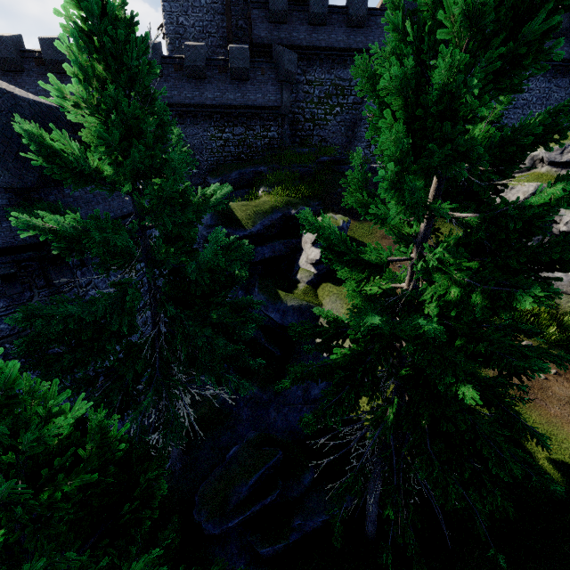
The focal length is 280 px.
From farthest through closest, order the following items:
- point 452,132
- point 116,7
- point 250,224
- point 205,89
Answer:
point 205,89
point 250,224
point 116,7
point 452,132

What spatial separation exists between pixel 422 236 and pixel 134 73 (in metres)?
6.06

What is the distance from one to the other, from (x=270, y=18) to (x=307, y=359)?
81.4 feet

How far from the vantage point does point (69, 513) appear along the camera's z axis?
3.41 metres

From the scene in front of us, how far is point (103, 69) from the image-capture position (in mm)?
5172

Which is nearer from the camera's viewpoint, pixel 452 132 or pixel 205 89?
pixel 452 132

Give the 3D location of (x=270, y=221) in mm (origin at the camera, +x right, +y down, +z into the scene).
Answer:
(-766, -3320, 14859)

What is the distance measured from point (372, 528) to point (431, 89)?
9.68 meters

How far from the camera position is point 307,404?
1041 centimetres

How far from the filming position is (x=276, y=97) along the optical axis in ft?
69.1

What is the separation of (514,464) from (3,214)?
10488 mm

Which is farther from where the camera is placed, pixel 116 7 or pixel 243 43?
pixel 243 43

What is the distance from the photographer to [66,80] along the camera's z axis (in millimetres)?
19547

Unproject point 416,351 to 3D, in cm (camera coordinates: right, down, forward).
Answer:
(193, 97, 418)

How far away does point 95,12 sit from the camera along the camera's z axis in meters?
4.71

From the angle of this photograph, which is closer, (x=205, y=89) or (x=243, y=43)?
(x=205, y=89)

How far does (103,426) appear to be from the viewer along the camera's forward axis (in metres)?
3.70

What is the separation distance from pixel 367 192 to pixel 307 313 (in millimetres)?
7660

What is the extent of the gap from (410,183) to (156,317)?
678 centimetres

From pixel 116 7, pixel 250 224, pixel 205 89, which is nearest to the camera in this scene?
pixel 116 7

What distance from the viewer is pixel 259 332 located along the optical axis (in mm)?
13906

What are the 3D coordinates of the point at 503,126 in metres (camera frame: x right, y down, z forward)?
(3.78, -2.75, 4.93)

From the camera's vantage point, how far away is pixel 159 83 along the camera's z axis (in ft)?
65.9
